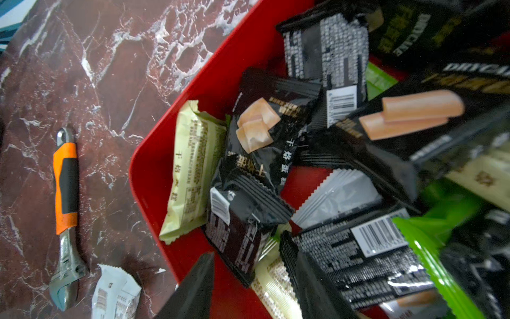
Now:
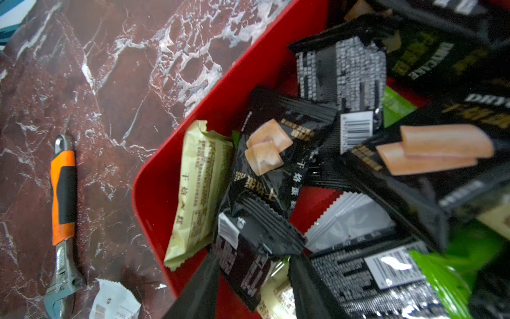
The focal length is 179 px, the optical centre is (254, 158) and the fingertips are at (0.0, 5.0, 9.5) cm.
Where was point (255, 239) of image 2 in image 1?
[245, 211]
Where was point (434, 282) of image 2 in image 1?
[415, 245]
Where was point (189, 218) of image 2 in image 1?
[183, 195]
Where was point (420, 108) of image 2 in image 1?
[402, 80]
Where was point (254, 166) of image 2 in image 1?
[244, 144]
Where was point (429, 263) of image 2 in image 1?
[410, 228]
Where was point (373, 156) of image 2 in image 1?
[355, 126]
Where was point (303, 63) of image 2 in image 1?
[290, 42]
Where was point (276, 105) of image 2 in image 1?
[264, 85]
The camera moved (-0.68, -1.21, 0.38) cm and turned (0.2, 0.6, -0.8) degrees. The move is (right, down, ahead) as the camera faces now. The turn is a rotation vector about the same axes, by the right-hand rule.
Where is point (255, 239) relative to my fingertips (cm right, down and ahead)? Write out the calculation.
Same point in image 1: (245, 211)
Lens distortion: small
Without the rotation = (245, 211) rotated by (-0.2, -0.6, 0.8) degrees = (242, 212)
Disparity in y = 212 - 239 = -27 px
Pixels from centre = 212 - 158 = 54 px
Depth = (focal length * move down - pixels from centre * move ahead) / disparity = (179 * (-1.21) - 54 * 0.38) / (-27) = (-216.59 - 20.52) / (-27) = -237.11 / (-27) = 8.8 cm
Right of the camera ≈ 0.1 cm
Down from the camera ≈ 3.7 cm
From the fingertips = (right, down, depth) - fingertips = (0.1, 3.7, 8.8) - (0.0, 5.0, 9.5) = (0.1, -1.3, -0.7) cm
Would closing now pinch that exact spot? maybe
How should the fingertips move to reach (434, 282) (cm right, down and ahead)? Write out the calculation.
Same point in image 1: (415, 245)
Lens distortion: small
Without the rotation = (415, 245) rotated by (-0.2, -0.6, 0.8) degrees = (411, 247)
Disparity in y = 247 - 282 = -35 px
Pixels from centre = 247 - 158 = 89 px
Depth = (focal length * move down - pixels from centre * move ahead) / disparity = (179 * (-1.21) - 89 * 0.38) / (-35) = (-216.59 - 33.82) / (-35) = -250.41 / (-35) = 7.2 cm
Right of the camera ≈ 7.3 cm
Down from the camera ≈ 4.7 cm
From the fingertips = (right, down, depth) - fingertips = (7.3, 4.7, 7.2) - (0.0, 5.0, 9.5) = (7.3, -0.3, -2.3) cm
Would closing now pinch that exact spot? no
